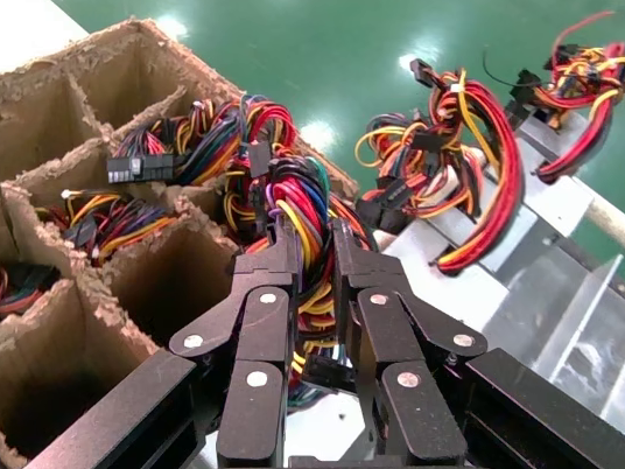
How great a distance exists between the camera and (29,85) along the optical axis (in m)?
0.39

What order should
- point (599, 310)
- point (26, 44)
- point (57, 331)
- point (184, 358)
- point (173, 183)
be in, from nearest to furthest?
point (184, 358)
point (57, 331)
point (173, 183)
point (599, 310)
point (26, 44)

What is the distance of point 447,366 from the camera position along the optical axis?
10.5 centimetres

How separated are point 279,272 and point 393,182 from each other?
0.28 metres

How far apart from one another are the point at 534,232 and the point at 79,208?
346mm

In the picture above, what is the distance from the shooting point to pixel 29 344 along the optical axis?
0.31m

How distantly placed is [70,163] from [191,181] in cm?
9.1

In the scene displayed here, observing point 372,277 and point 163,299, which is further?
point 163,299

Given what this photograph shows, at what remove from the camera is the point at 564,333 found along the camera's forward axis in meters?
0.50

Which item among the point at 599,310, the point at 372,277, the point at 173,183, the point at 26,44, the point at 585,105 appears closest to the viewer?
the point at 372,277

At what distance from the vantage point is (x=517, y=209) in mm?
351

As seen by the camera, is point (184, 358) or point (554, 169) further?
point (554, 169)

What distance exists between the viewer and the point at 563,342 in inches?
19.06

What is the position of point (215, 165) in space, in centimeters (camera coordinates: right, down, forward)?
(-7.7, -5.5, 39.6)

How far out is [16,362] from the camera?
31.4 centimetres

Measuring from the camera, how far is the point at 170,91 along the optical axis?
0.45m

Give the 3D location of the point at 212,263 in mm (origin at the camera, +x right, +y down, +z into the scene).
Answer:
(-75, 21, 378)

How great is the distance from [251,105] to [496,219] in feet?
0.64

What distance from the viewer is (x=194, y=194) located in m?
0.39

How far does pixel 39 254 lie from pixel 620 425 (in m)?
0.49

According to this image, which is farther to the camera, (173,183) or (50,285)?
(173,183)

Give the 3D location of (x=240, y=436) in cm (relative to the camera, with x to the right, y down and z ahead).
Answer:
(-1.1, 3.2, 7.9)

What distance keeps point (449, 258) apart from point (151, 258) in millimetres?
209
